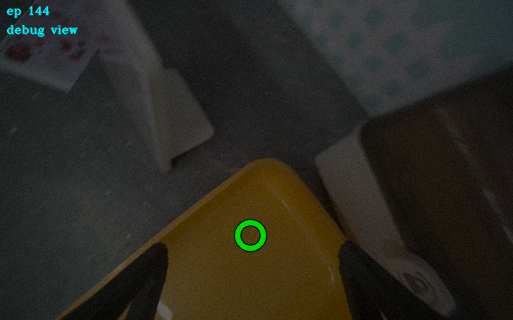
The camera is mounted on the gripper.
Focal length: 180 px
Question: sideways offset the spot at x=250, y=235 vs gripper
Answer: Left: 5 mm.

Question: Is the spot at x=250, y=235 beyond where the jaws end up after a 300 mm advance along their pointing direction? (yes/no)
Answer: No.

